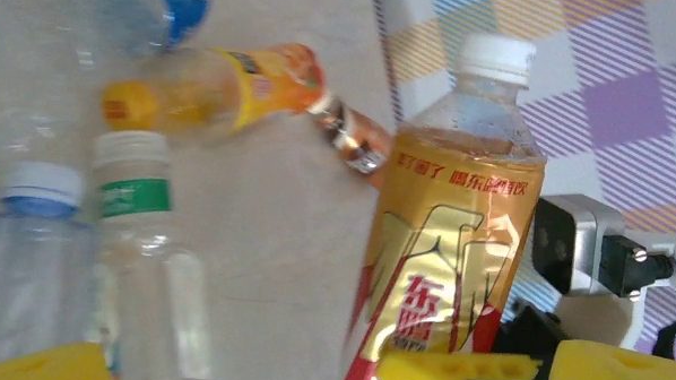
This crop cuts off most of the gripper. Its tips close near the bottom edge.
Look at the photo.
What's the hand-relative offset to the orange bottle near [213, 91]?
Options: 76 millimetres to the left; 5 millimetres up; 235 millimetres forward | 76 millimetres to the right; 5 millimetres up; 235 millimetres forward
76 millimetres to the left; 5 millimetres up; 235 millimetres forward
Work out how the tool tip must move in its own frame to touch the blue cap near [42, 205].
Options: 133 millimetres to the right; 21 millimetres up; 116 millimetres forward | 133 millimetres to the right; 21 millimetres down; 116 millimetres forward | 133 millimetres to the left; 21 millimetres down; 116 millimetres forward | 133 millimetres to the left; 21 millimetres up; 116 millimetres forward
133 millimetres to the left; 21 millimetres down; 116 millimetres forward
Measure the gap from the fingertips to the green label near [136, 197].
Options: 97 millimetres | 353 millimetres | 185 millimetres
185 millimetres
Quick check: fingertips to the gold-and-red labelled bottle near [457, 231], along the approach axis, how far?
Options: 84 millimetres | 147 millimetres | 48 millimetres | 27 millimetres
84 millimetres
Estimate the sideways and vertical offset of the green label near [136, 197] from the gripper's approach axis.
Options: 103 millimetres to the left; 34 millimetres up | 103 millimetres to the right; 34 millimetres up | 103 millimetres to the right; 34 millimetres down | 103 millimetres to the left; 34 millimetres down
103 millimetres to the left; 34 millimetres down
